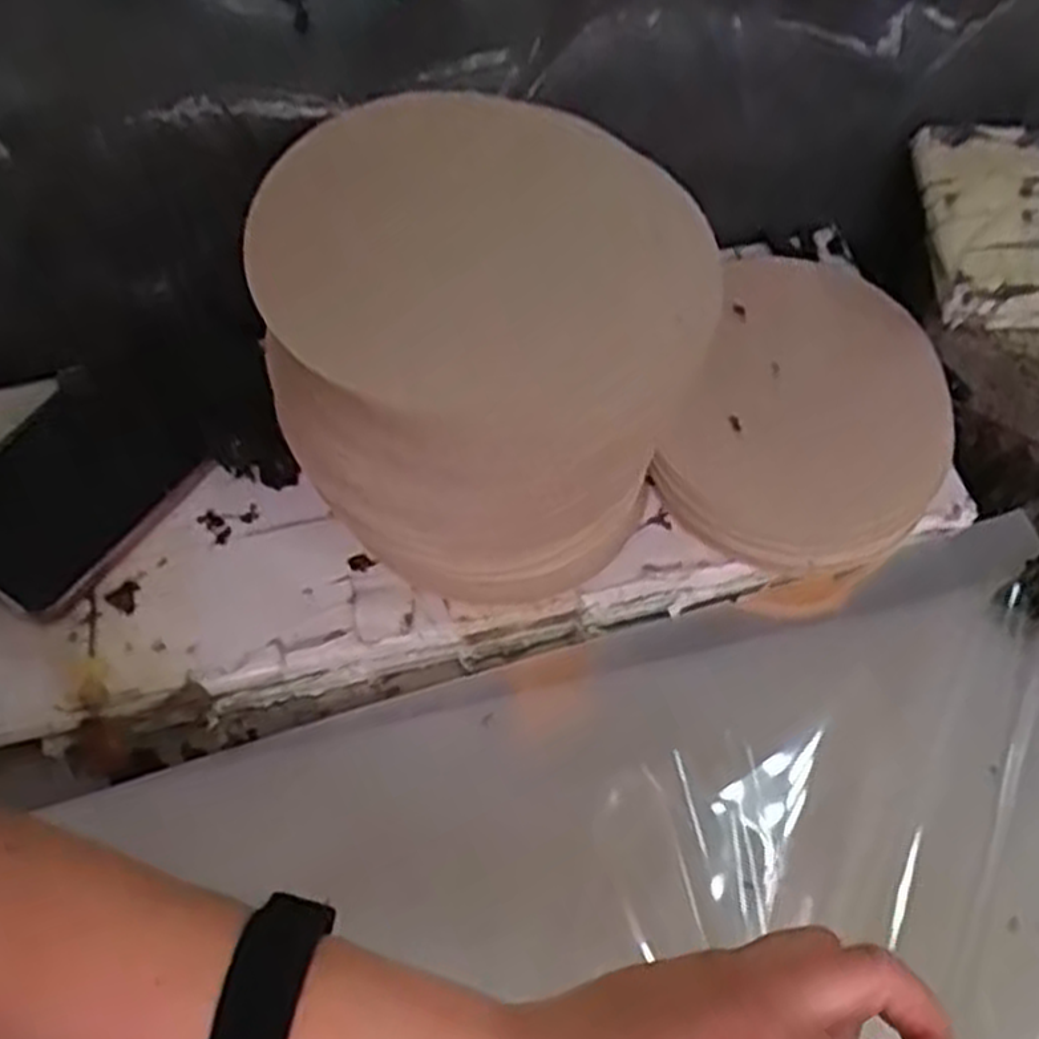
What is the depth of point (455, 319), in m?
0.35
